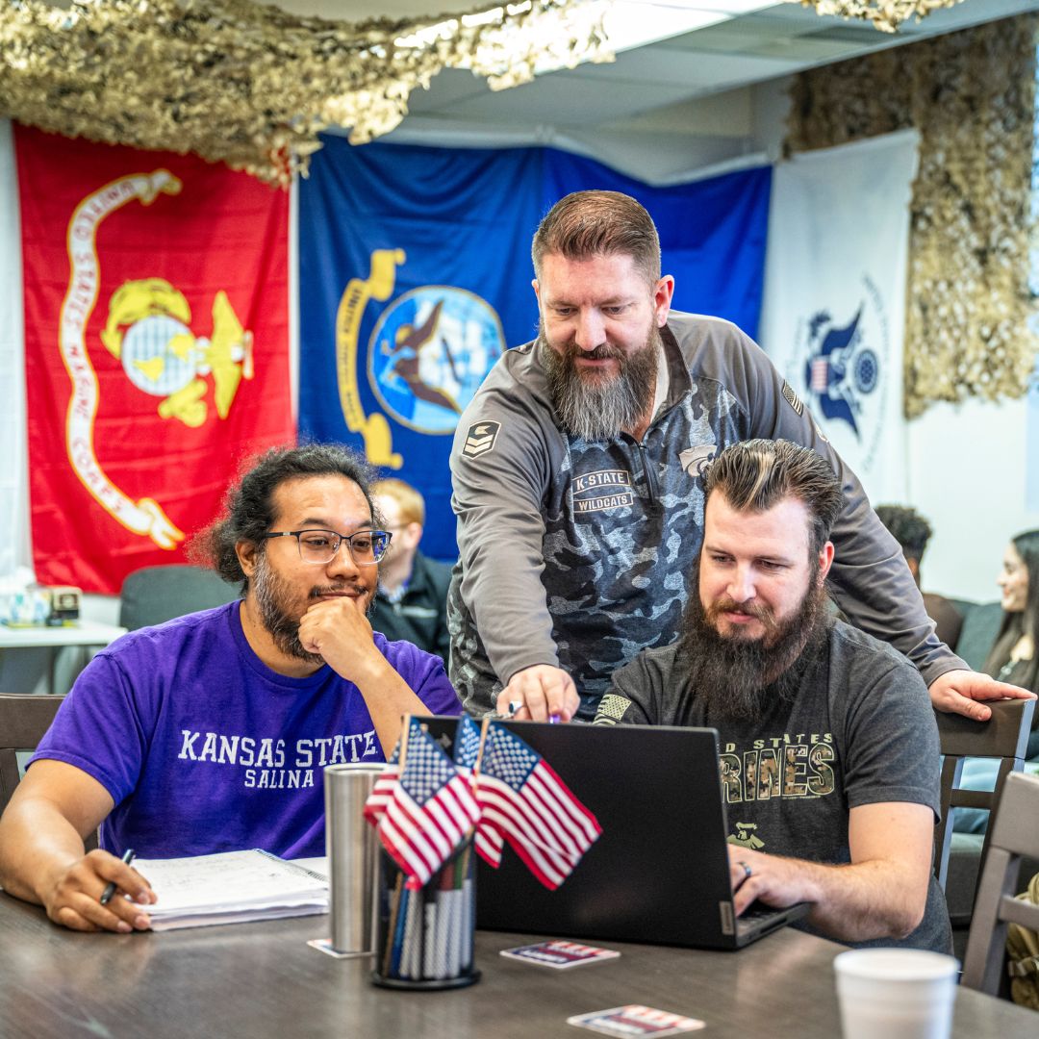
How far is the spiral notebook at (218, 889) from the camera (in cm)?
176.8
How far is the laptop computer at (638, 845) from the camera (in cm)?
158.8
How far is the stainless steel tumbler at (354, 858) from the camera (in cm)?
156.9
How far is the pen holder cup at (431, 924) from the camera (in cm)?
146.6
